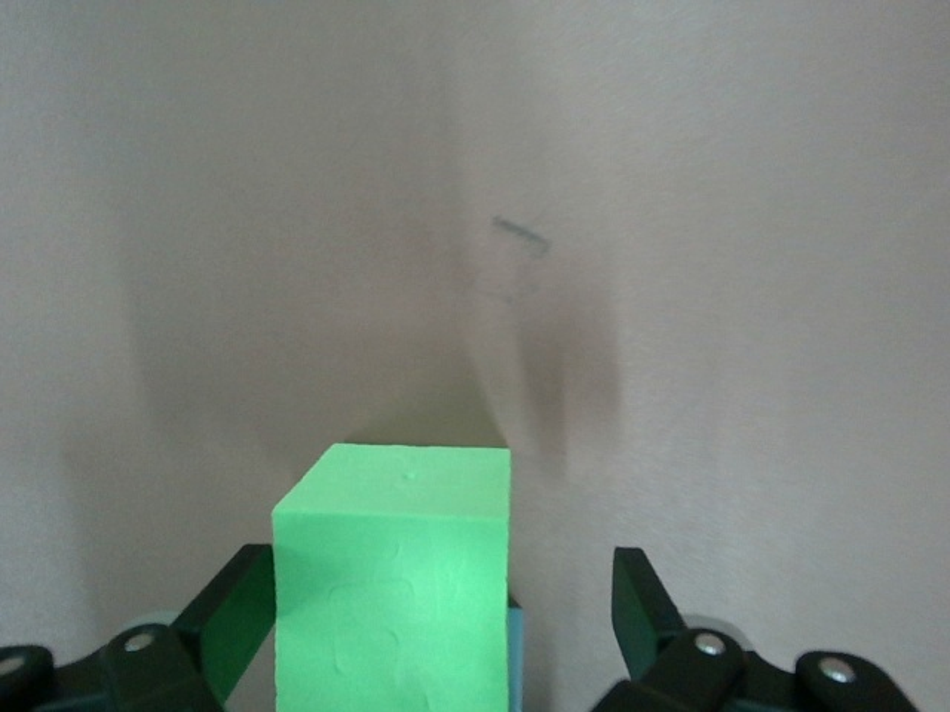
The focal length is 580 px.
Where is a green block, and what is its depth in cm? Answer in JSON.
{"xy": [391, 534], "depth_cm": 13.9}
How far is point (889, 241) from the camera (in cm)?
17.6
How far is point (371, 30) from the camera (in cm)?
18.0
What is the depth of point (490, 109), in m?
0.180
